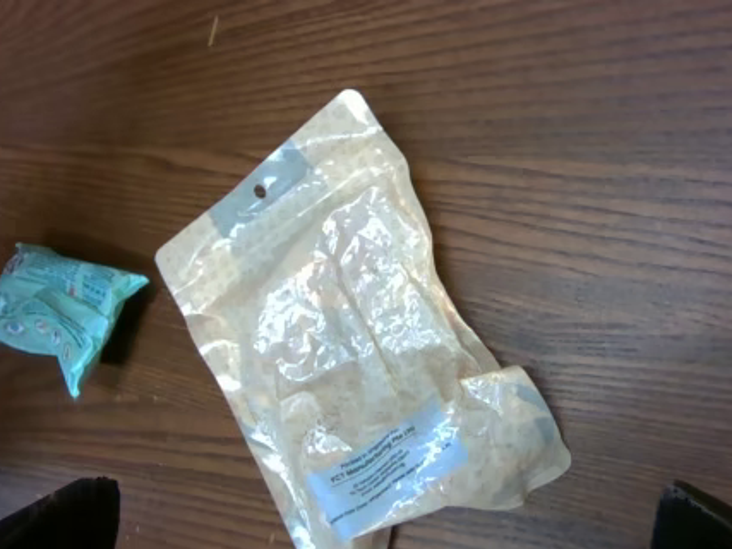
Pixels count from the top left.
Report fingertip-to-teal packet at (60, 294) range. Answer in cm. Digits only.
33.8
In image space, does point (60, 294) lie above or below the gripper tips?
above
